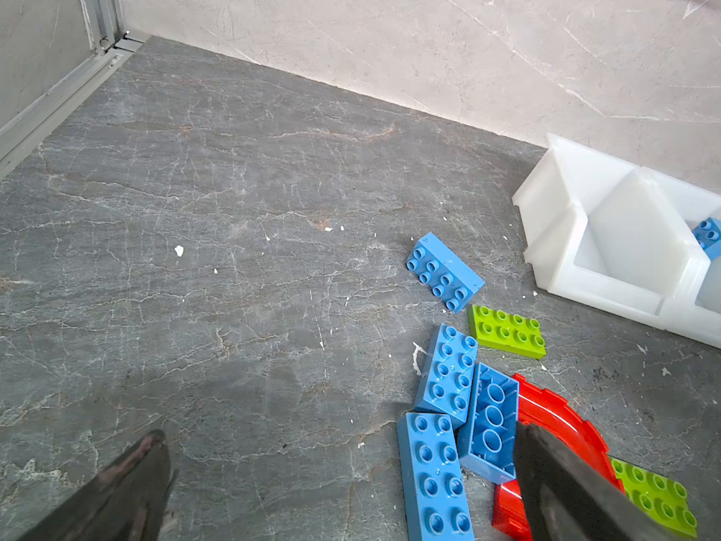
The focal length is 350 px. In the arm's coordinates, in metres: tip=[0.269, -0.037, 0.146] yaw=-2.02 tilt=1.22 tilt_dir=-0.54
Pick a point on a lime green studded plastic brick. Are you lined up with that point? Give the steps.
Lime green studded plastic brick: at (510, 333)
Spot straight below the gripper: (286, 533)
Offset right in the picture ≈ 0.178 m
Offset up in the picture ≈ 0.131 m
Picture right, in the arm's axes = (cos(yaw), sin(yaw)) = (cos(-2.02), sin(-2.02)) = (-0.434, -0.901)
Picture up, in the arm's axes = (-sin(yaw), cos(yaw)) = (0.901, -0.434)
Move = offset right × picture right + offset up × picture up = 0.178 × (-0.434, -0.901) + 0.131 × (0.901, -0.434) = (0.041, -0.217) m
Goal = tip + move = (0.269, -0.037) + (0.041, -0.217) = (0.310, -0.254) m
Distance to move = √(0.041² + (-0.217)²) = 0.221 m
Lined up (within 0.02 m)? 0.221 ≥ 0.02, so no
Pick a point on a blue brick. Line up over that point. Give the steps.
Blue brick: at (440, 524)
Spot straight below the gripper: (286, 533)
Offset right in the picture ≈ 0.082 m
Offset up in the picture ≈ 0.003 m
Picture right, in the arm's axes = (cos(yaw), sin(yaw)) = (cos(-2.02), sin(-2.02)) = (-0.434, -0.901)
Picture up, in the arm's axes = (-sin(yaw), cos(yaw)) = (0.901, -0.434)
Move = offset right × picture right + offset up × picture up = 0.082 × (-0.434, -0.901) + 0.003 × (0.901, -0.434) = (-0.033, -0.075) m
Goal = tip + move = (0.269, -0.037) + (-0.033, -0.075) = (0.236, -0.112) m
Distance to move = √((-0.033)² + (-0.075)²) = 0.082 m
Lined up before moving (within 0.02 m)? 0.082 ≥ 0.02, so no
